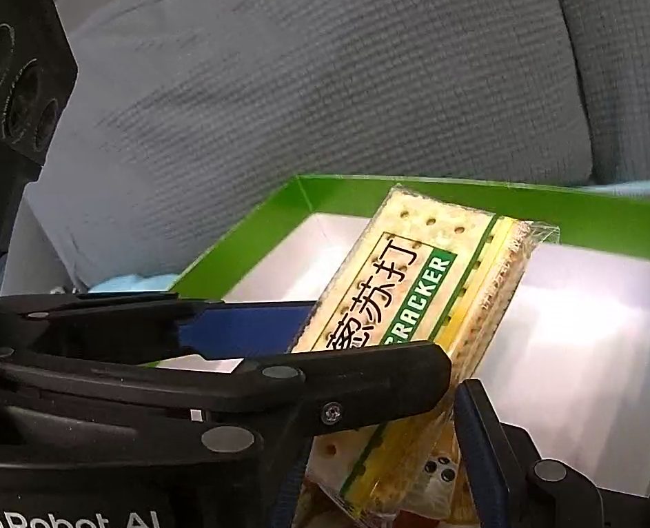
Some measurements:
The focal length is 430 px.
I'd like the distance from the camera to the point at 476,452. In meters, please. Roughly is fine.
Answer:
0.08
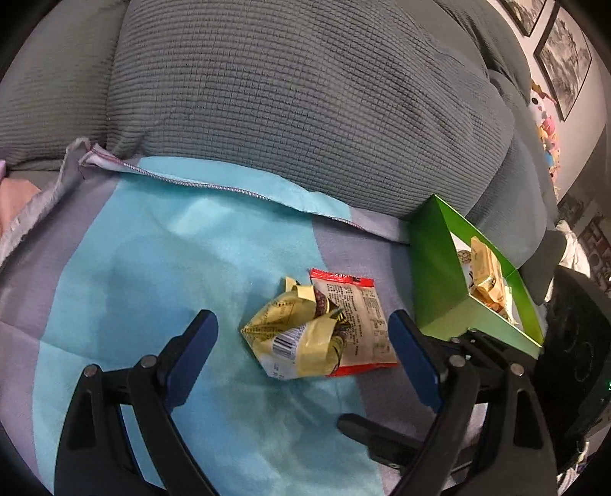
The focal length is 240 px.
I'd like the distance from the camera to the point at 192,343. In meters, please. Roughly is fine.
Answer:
0.08
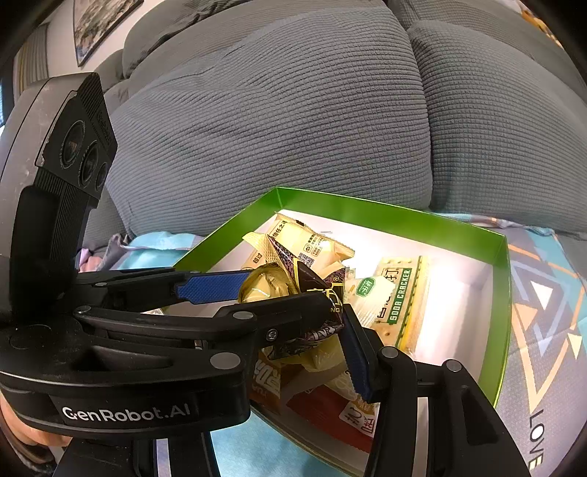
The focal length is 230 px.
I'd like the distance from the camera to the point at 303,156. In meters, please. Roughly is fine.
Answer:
0.26
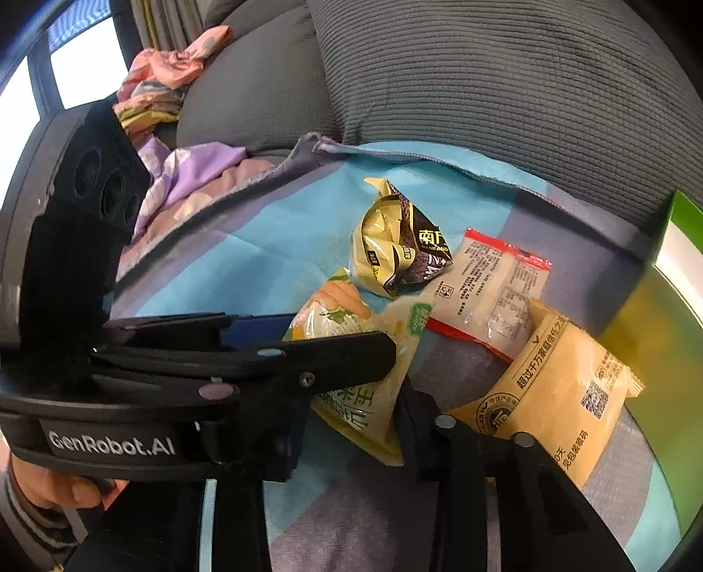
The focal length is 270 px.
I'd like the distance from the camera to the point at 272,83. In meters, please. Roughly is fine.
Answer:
0.33
